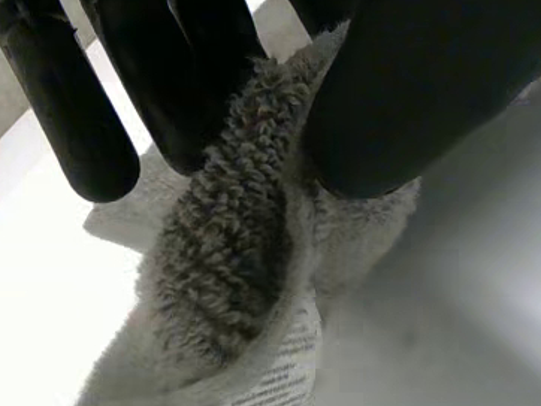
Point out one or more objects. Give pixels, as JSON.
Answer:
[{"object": "white care label", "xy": [260, 400]}, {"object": "terry cloth", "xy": [230, 251]}]

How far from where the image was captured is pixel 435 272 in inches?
9.14

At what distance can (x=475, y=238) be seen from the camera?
232 mm

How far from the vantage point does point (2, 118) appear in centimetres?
68.2

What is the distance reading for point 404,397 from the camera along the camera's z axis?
0.210m

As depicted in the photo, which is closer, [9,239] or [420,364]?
[420,364]

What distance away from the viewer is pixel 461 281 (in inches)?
8.82

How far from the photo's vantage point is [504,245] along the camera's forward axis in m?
0.224

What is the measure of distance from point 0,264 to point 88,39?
1.048 feet

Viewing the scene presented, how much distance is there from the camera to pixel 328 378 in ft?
0.764

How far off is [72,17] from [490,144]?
0.564m

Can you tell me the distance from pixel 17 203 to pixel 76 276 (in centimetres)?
17.9

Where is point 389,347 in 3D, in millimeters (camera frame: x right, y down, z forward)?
(45, 55, 225)

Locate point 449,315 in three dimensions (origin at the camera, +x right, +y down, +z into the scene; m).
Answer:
(0.066, 0.042, 0.219)

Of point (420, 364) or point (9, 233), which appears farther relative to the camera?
point (9, 233)

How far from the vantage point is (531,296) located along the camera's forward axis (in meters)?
0.206

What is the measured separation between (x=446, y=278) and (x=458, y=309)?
0.014 metres
